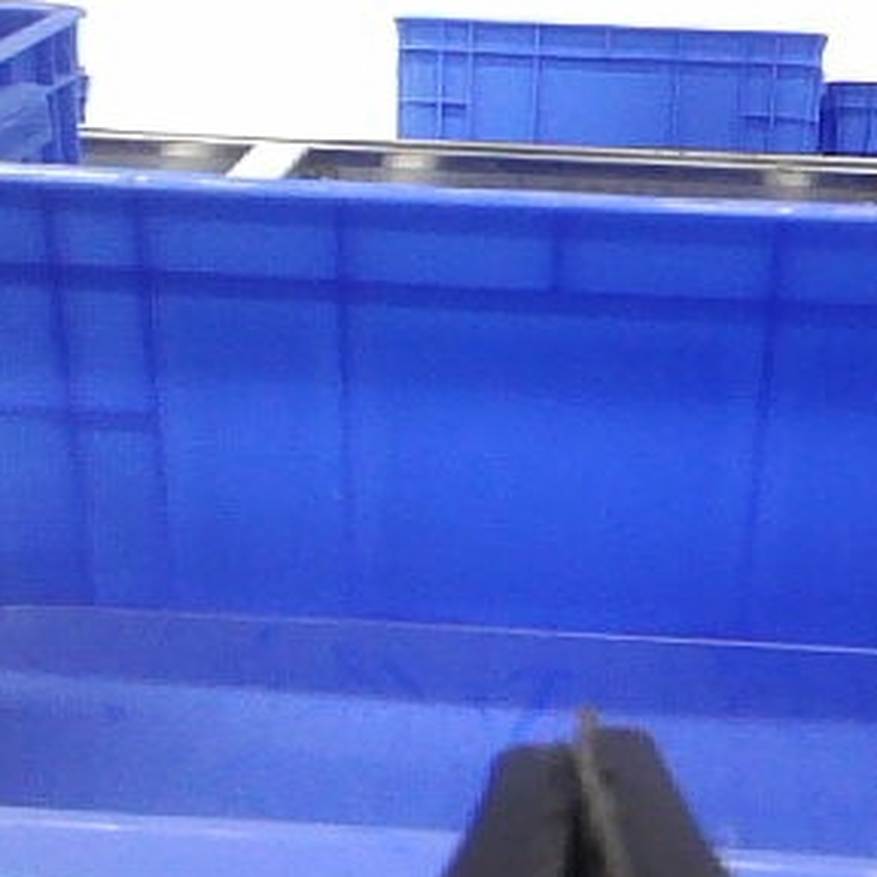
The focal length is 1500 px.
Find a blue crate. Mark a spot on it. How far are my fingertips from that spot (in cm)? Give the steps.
Where the fingertips would meet: pixel (586, 851), depth: about 11.7 cm
Blue crate: pixel (479, 80), depth: about 150.7 cm
Forward = object depth - fingertip depth = 150.7 - 11.7 = 139.0 cm
Right of the fingertips: about -7.2 cm
Down from the fingertips: about -39.3 cm
Distance = sqrt(forward^2 + right^2 + down^2) = sqrt(139.0^2 + (-7.2)^2 + (-39.3)^2) = 144.6 cm
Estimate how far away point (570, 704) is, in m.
0.497
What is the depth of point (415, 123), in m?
1.517
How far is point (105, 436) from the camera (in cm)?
51.1
